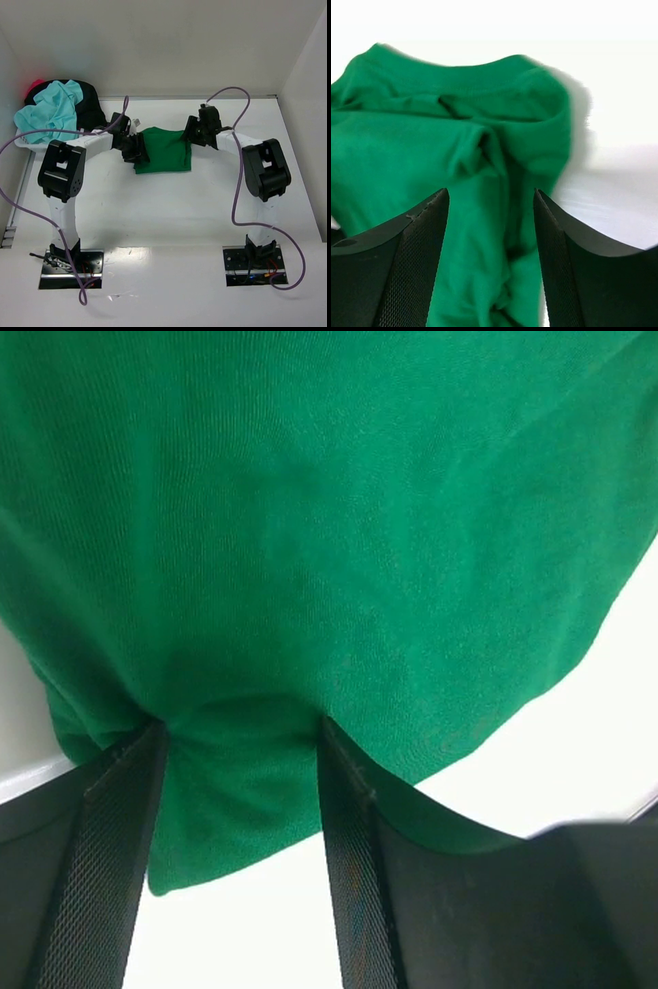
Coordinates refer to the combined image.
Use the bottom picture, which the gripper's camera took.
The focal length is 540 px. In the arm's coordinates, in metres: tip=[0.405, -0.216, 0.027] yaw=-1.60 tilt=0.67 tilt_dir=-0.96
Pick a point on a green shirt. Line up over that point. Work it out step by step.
Green shirt: pixel (286, 523)
Spot straight below the gripper: (237, 724)
Offset right in the picture ≈ 0.009 m
Offset up in the picture ≈ 0.055 m
Picture right, in the arm's axes = (cos(yaw), sin(yaw)) = (cos(-1.60), sin(-1.60)) = (-0.029, -1.000)
Picture up, in the arm's axes = (-sin(yaw), cos(yaw)) = (1.000, -0.029)
Move = offset right × picture right + offset up × picture up = 0.009 × (-0.029, -1.000) + 0.055 × (1.000, -0.029) = (0.055, -0.011) m
Goal = tip + move = (0.405, -0.216) + (0.055, -0.011) = (0.460, -0.227) m
Distance to move = √(0.055² + (-0.011)²) = 0.056 m
Lined up already (within 0.02 m)? 0.056 ≥ 0.02, so no
